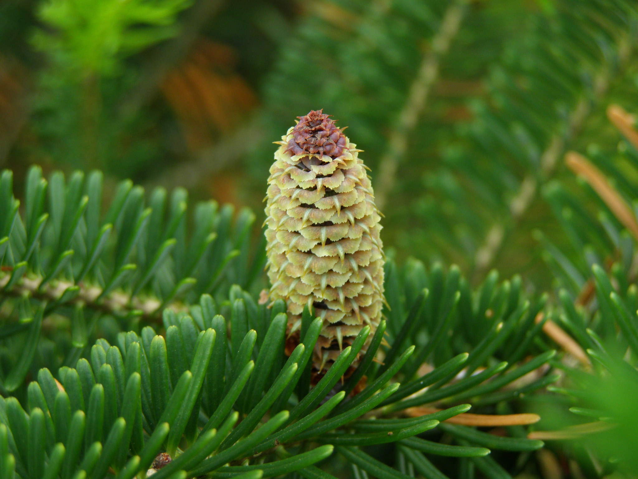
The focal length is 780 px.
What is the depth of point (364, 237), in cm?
16.2
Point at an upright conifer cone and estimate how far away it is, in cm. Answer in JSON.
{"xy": [325, 235], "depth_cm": 15.8}
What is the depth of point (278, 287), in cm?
16.8
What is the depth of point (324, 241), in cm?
15.8
